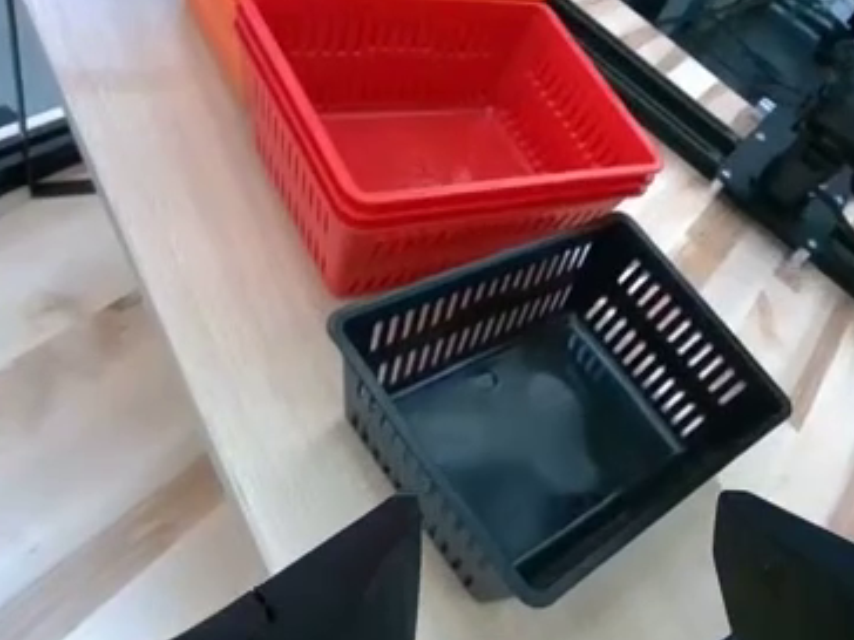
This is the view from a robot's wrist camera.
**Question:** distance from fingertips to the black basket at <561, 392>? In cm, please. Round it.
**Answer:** The black basket at <561, 392> is 23cm away.

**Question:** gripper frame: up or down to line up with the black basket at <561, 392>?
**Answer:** It's down in the gripper's frame.

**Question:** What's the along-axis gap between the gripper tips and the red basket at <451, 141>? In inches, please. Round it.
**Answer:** About 12in, forward only.

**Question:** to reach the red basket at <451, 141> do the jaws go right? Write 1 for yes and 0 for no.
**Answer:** 0

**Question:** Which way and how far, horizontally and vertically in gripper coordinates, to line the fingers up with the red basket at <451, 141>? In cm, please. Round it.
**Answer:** Move 3cm left and 5cm up.

